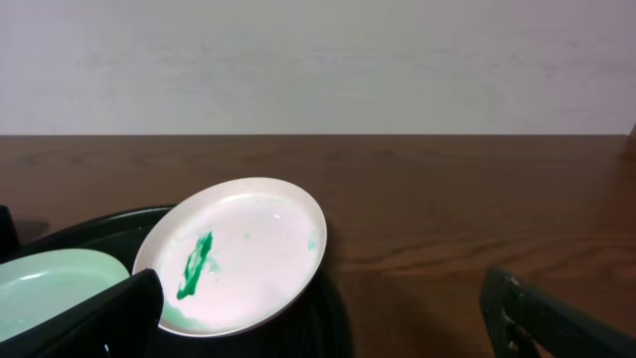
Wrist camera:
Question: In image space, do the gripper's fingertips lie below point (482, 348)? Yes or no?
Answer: No.

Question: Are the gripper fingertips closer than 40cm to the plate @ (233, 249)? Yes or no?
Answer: Yes.

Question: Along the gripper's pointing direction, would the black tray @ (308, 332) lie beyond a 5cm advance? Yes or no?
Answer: Yes.

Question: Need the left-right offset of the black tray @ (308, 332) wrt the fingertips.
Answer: 0.6cm to the left.

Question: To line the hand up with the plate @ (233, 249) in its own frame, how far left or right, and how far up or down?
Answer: 8.4cm to the left; 12.9cm down.

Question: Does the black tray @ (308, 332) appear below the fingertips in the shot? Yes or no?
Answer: Yes.

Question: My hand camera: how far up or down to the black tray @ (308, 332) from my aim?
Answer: 15.2cm down.

